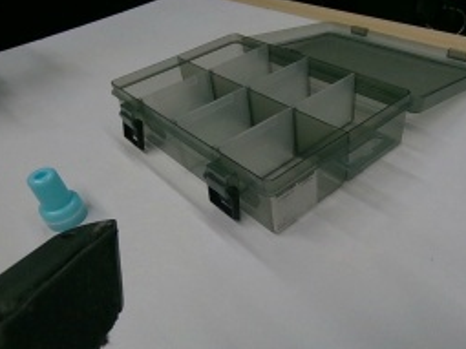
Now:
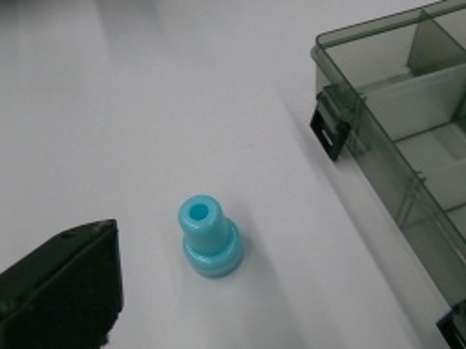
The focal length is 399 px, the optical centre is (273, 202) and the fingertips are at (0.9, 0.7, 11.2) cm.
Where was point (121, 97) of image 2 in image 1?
out of view
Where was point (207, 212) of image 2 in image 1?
[47, 177]
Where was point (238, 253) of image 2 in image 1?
[80, 206]
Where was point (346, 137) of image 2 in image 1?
[142, 130]
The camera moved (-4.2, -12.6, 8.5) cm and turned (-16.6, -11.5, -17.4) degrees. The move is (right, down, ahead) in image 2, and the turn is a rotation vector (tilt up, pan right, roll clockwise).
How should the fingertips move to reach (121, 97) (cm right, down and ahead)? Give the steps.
Same point in image 1: out of view, so can't triangulate
Depth ≈ 25.3 cm
Right of the camera = (x - centre x) * depth / focal length = (121 - 273) * 25.3 / 399 = -9.6 cm
Down from the camera = (y - centre y) * depth / focal length = (97 - 202) * 25.3 / 399 = -6.7 cm
Offset = (right, down, depth) - fingertips = (-9.6, -6.7, 25.3) - (0.9, 0.7, 11.2) = (-10.5, -7.4, 14.1) cm
Would closing now pinch that exact spot? no
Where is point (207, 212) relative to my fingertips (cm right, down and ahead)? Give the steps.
Same point in image 1: (47, 177)
Lens distortion: small
Corrected for the turn = (47, 177) rotated by (16.6, 11.5, 17.4) degrees = (163, 8)
Parallax in y = 8 - 212 = -204 px
Pixels from centre = 8 - 202 = -194 px
Depth = (focal length * move down - pixels from centre * move ahead) / parallax = (399 * (-12.6) - (-194) * 8.5) / (-204) = (-5027.4 - (-1649)) / (-204) = -3378.4 / (-204) = 16.6 cm
Right of the camera = (x - centre x) * depth / focal length = (207 - 273) * 16.6 / 399 = -2.7 cm
Down from the camera = (y - centre y) * depth / focal length = (212 - 202) * 16.6 / 399 = 0.4 cm
Offset = (right, down, depth) - fingertips = (-2.7, 0.4, 16.6) - (0.9, 0.7, 11.2) = (-3.6, -0.3, 5.4) cm
Would closing now pinch that exact spot? no
